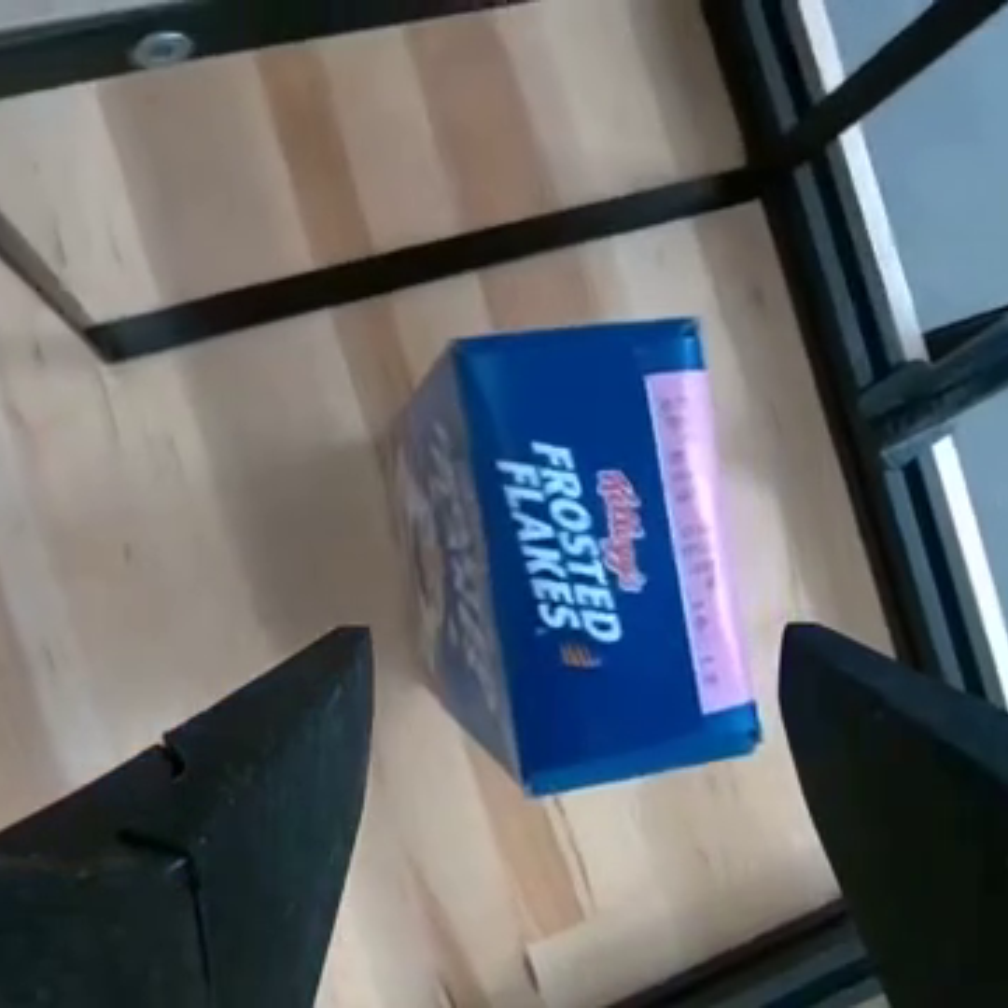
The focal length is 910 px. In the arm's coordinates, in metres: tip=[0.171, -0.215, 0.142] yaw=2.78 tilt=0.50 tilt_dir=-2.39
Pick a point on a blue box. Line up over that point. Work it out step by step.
Blue box: pixel (555, 488)
Spot straight below the gripper: (518, 643)
Gap right in the picture: about 0.006 m
Gap up in the picture: about 0.025 m
Picture right, in the arm's axes = (cos(yaw), sin(yaw)) = (cos(2.78), sin(2.78)) = (-0.935, 0.354)
Picture up, in the arm's axes = (-sin(yaw), cos(yaw)) = (-0.354, -0.935)
Move = gap right * picture right + gap up * picture up = 0.006 * (-0.935, 0.354) + 0.025 * (-0.354, -0.935) = (-0.014, -0.021) m
Target = tip + move = (0.171, -0.215) + (-0.014, -0.021) = (0.157, -0.236) m
Distance to move = sqrt((-0.014)^2 + (-0.021)^2) = 0.025 m
Already lined up (within 0.02 m)? 0.025 >= 0.02, so no
